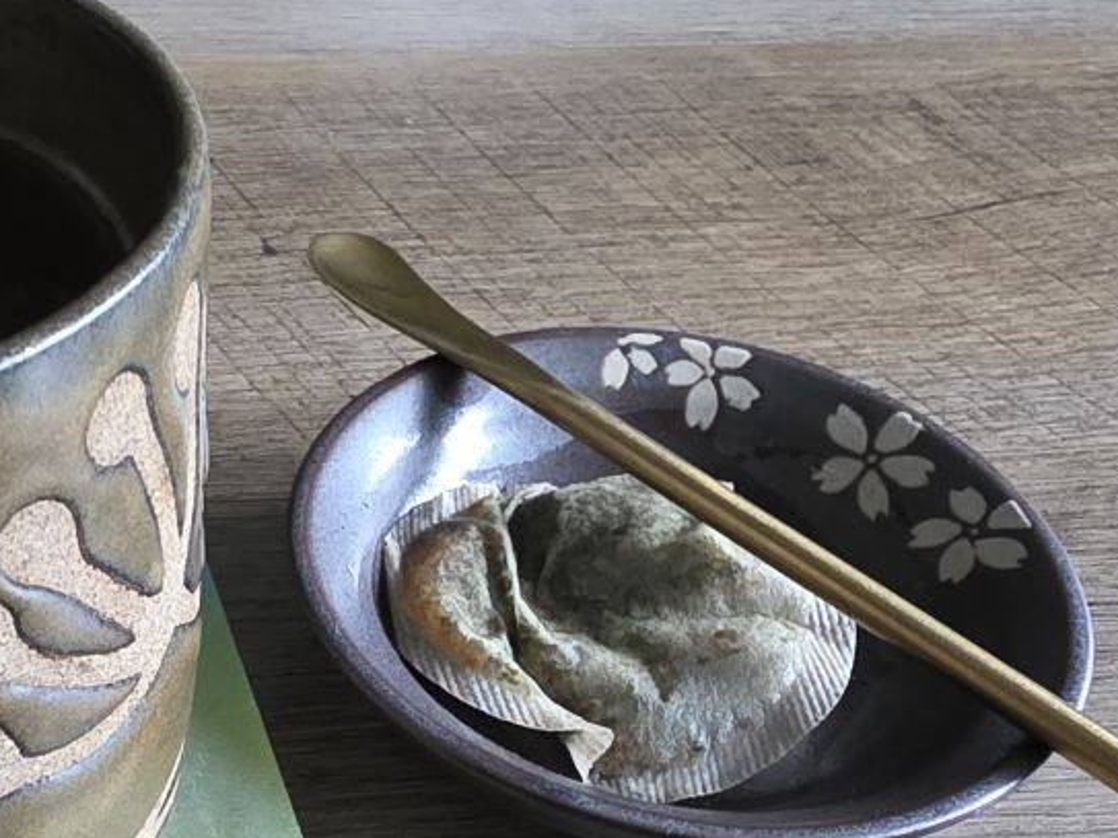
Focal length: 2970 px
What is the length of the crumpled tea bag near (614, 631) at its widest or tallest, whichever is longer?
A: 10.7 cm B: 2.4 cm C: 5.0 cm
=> C
